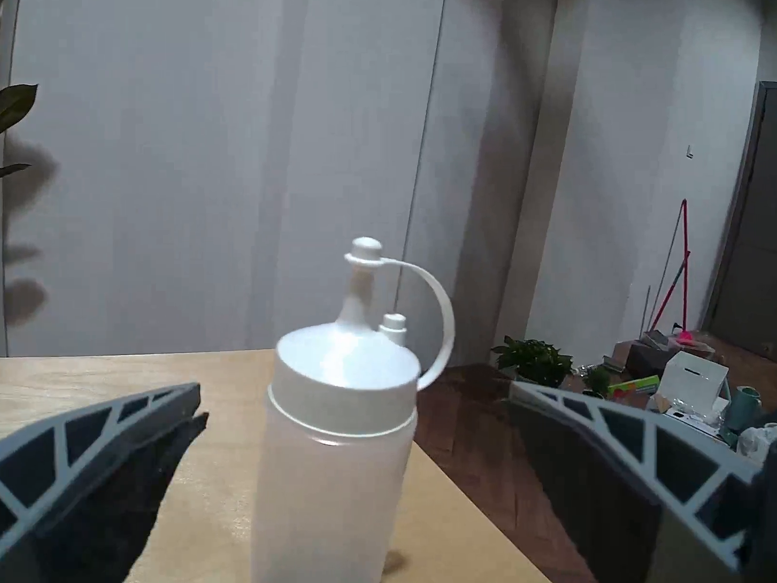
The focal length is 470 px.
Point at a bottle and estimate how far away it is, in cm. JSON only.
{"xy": [345, 382], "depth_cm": 13.3}
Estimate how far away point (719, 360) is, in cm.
303.2
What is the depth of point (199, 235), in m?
1.56
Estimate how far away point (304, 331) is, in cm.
15.6
